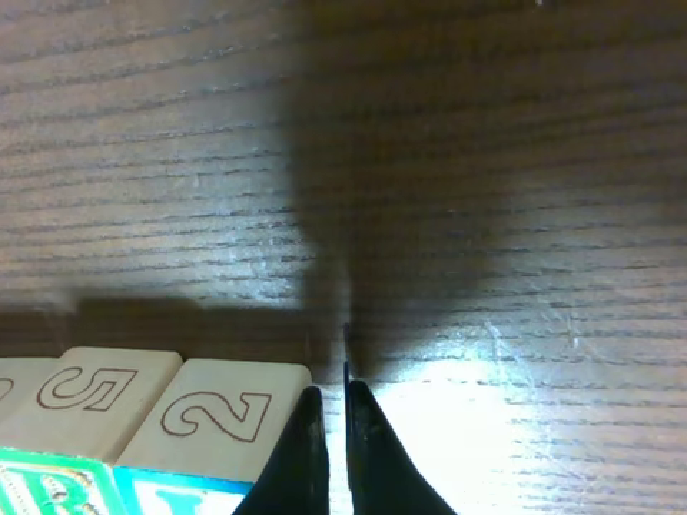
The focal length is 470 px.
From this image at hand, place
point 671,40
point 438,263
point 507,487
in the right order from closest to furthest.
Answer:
point 671,40 → point 438,263 → point 507,487

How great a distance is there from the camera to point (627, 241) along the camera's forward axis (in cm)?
7.9

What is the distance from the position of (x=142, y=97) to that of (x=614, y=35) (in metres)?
0.074

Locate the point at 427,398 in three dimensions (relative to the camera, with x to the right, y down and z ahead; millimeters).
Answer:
(18, 30, 100)

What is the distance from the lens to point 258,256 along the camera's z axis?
0.297 ft

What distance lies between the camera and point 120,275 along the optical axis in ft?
0.320

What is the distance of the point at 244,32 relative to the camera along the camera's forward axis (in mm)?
72

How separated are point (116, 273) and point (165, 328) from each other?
16mm

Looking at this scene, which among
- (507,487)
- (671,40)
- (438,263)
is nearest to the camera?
(671,40)

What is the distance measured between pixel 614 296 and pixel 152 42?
9.0 cm

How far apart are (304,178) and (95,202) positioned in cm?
4.4

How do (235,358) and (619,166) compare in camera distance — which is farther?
(235,358)

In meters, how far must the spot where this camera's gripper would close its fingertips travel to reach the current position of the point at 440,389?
0.026

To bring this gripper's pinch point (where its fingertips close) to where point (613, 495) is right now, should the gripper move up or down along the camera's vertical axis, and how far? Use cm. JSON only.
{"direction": "down", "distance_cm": 1.8}

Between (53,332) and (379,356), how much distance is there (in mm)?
78

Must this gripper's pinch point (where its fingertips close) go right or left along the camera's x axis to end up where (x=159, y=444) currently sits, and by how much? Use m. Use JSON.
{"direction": "left", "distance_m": 0.028}

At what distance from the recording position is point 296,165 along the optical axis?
8.1cm

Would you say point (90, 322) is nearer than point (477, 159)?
No

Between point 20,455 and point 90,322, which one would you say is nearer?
point 20,455

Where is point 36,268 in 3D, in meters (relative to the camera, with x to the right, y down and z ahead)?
(-0.069, 0.002, 0.100)

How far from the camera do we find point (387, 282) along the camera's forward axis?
0.089 meters

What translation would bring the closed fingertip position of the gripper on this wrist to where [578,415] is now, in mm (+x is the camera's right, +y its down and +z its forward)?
(52, -2, 1)

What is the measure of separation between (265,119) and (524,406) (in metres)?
0.076

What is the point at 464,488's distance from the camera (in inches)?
4.33

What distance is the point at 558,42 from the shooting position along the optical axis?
6.7 cm

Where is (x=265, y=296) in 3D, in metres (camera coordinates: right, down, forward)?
(-0.016, 0.008, 0.094)

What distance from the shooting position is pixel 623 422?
0.311 feet
